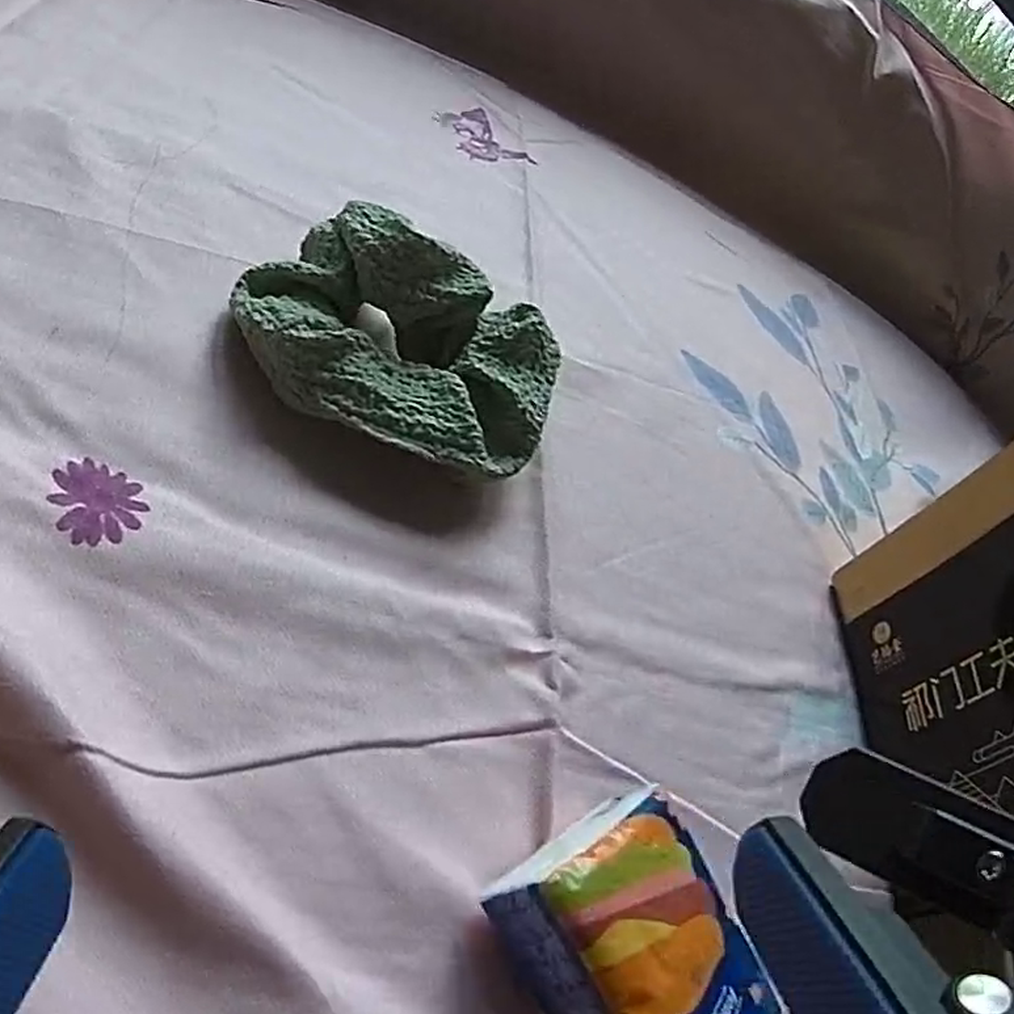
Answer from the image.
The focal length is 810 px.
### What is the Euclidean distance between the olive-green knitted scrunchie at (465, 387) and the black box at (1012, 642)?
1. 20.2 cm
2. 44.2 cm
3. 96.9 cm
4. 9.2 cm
1

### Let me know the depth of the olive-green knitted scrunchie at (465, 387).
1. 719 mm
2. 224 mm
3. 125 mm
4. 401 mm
2

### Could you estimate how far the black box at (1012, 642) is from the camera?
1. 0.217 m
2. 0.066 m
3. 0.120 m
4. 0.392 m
1

